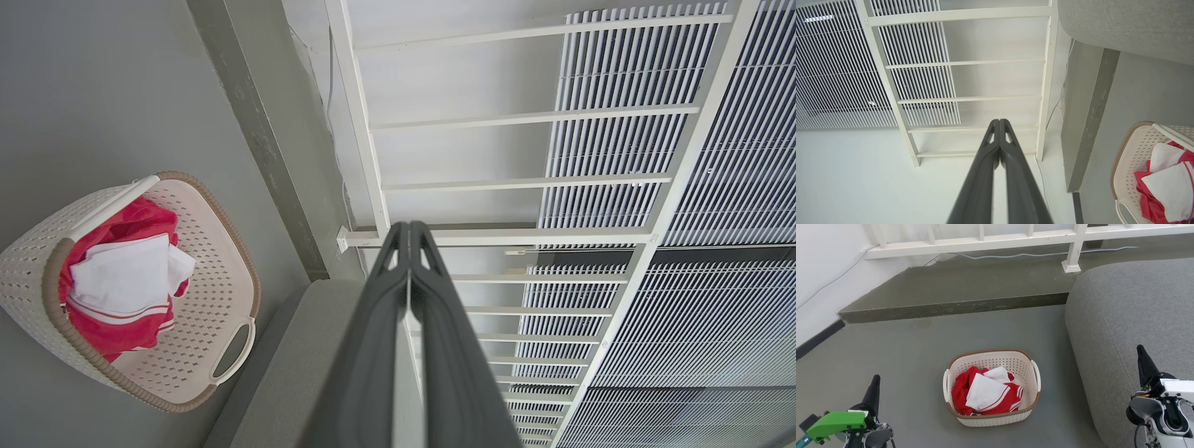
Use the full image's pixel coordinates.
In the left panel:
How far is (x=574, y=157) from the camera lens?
0.825 meters

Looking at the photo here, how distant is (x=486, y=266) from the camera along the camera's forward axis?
1269mm

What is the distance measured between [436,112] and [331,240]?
551 mm

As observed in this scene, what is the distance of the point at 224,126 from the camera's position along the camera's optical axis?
64.1 centimetres

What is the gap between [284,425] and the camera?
0.498 m

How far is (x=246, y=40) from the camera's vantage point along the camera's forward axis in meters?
0.612

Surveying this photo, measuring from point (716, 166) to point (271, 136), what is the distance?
1244 millimetres

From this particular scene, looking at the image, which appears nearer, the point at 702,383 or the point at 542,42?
the point at 542,42

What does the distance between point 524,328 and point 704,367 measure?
87.8cm

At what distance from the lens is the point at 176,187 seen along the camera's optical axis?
1.318ft

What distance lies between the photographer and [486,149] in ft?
3.474

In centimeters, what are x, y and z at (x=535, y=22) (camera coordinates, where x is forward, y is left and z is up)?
(79.9, -37.6, 51.8)

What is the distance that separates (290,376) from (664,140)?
104.2cm

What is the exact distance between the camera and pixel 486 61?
0.894 meters

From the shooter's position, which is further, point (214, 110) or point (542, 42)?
point (542, 42)

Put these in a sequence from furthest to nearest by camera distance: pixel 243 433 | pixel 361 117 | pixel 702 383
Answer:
1. pixel 702 383
2. pixel 361 117
3. pixel 243 433

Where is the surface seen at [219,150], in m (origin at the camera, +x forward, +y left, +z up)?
(0.625, 0.367, 0.132)

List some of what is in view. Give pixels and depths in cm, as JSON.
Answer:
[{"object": "basket", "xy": [205, 273], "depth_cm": 51.3}]
